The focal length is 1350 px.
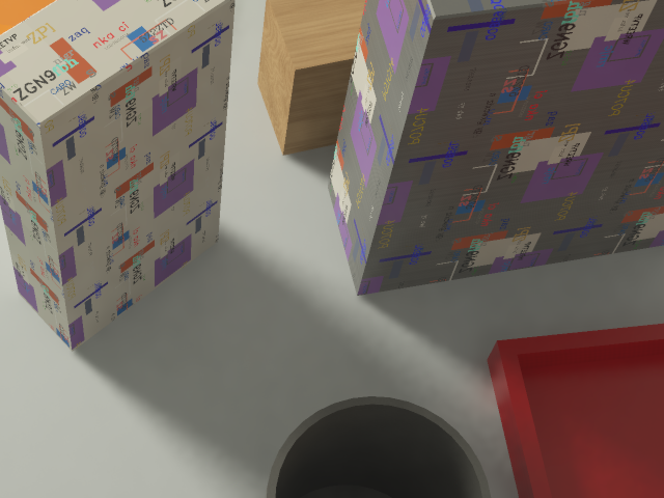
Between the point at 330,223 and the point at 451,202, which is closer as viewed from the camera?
the point at 451,202

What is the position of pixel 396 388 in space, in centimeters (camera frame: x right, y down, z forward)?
(2.8, 6.0, 57.9)

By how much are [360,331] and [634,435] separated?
0.412ft

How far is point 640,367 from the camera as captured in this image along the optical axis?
593mm

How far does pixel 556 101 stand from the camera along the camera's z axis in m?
0.490

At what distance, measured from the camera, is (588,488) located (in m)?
0.563

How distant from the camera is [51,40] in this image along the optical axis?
17.20 inches

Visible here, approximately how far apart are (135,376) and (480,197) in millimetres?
163

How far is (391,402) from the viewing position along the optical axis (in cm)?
47.7

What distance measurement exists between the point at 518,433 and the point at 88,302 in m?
0.184

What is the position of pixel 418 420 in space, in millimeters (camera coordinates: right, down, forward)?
(31, 61, 480)

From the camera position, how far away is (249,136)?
633mm

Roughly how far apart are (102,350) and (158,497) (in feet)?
0.229

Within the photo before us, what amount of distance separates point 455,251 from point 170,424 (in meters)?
0.142

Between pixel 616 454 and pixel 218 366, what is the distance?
0.174 meters

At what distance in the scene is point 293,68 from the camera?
22.60 inches

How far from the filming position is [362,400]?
47.6cm

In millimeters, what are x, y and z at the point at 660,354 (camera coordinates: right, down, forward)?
(146, 47, 597)

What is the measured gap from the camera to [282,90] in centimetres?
60.1
